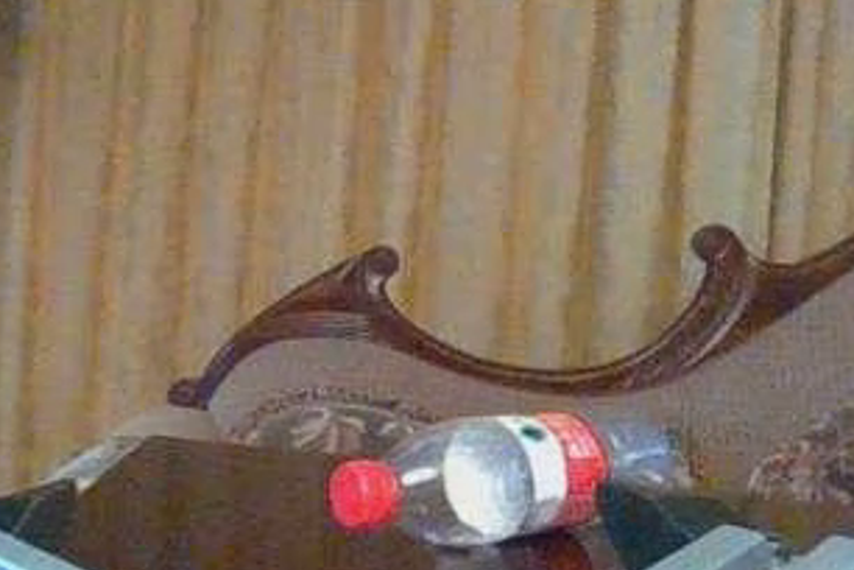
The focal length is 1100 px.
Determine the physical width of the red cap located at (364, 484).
3.3 cm
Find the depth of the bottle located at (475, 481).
55.8 cm
